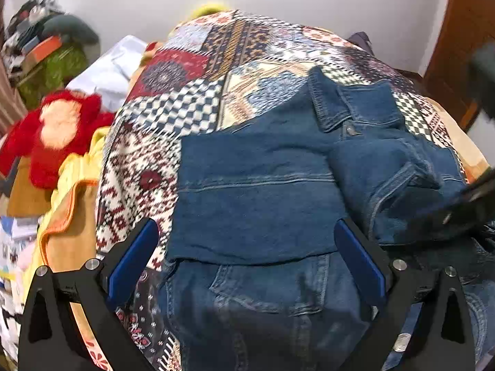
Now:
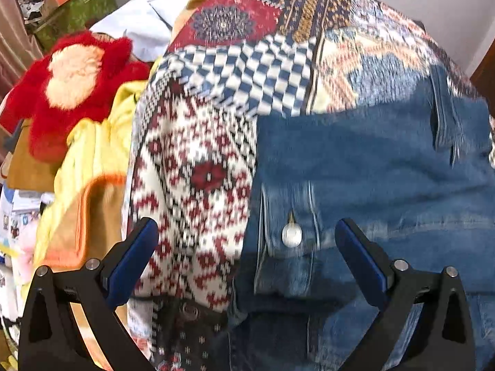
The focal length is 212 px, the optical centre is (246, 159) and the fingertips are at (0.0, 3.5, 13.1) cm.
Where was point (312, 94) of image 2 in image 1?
[220, 117]
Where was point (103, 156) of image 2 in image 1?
[85, 173]
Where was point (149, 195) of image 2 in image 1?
[110, 188]
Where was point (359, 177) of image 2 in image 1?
[247, 162]
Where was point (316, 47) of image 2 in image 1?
[223, 82]
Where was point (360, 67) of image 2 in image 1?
[257, 88]
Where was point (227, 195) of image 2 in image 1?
[164, 191]
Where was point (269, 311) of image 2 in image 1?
[189, 259]
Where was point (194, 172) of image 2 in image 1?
[141, 178]
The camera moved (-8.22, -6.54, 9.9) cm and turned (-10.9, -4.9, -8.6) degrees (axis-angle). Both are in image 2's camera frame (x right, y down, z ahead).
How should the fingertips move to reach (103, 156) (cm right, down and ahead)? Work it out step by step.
In image 1: (85, 173)
Lens distortion: too large to triangulate
Depth ≈ 18.0 cm
Right of the camera ≈ -14.6 cm
Down from the camera ≈ -0.3 cm
Offset = (right, down, depth) - fingertips = (-14.6, -0.3, 18.0) - (0.0, 3.5, 13.1) = (-14.6, -3.8, 4.9) cm
Between the fingers? no
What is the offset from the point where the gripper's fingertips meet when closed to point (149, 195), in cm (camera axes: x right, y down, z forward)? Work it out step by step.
In image 1: (110, 188)
Lens distortion: large, but it mostly cancels out here
With the camera's turn undone = (110, 188) rotated by (10.9, 4.9, 8.6) degrees = (134, 129)
Disparity in y = 129 - 195 = -66 px
Pixels from centre = 129 - 159 = -30 px
Depth = (focal length · move down - pixels from centre · move ahead) / disparity = (212 · (-6.54) - (-30) · 9.9) / (-66) = (-1386.48 - (-297)) / (-66) = -1089.48 / (-66) = 16.5 cm
Right of the camera ≈ -8.3 cm
Down from the camera ≈ 3.1 cm
Offset = (right, down, depth) - fingertips = (-8.3, 3.1, 16.5) - (0.0, 3.5, 13.1) = (-8.3, -0.4, 3.4) cm
Between the fingers? no
